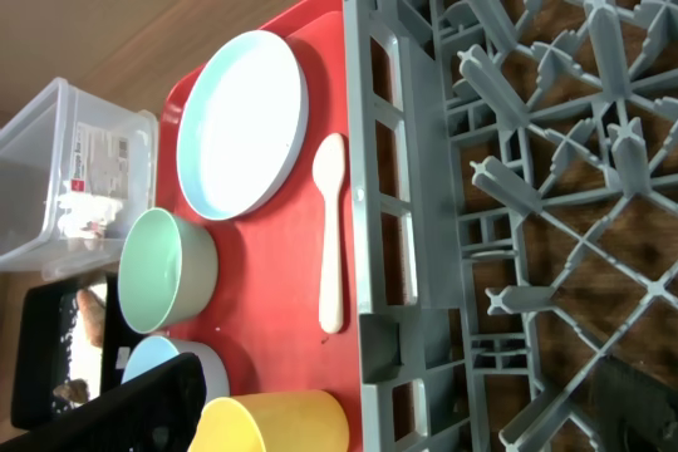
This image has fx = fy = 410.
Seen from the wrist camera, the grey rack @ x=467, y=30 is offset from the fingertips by 4.4 centimetres to the right.
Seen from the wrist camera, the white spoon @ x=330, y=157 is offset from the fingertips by 5.5 centimetres to the left.
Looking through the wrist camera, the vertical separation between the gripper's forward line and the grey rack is 7.7 centimetres up.
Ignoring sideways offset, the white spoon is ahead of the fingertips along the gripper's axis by 24.8 centimetres.
